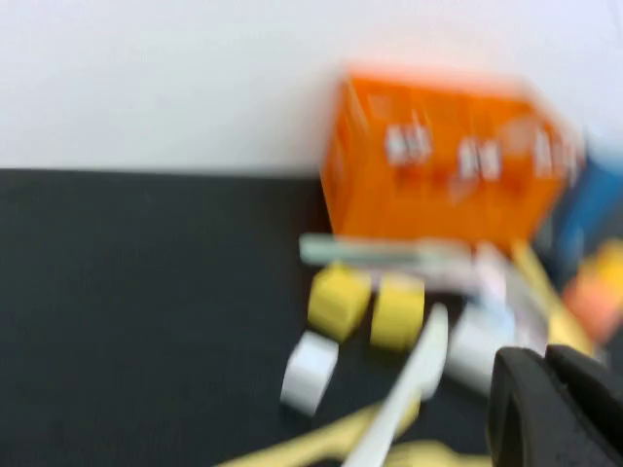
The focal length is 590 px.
the spot at (221, 40) z-depth = 52 centimeters
Euclidean the spot at (554, 323)–the spot at (221, 40) = 38 centimeters
depth order the spot at (442, 281) vs the spot at (584, 415) - farther = The spot at (442, 281)
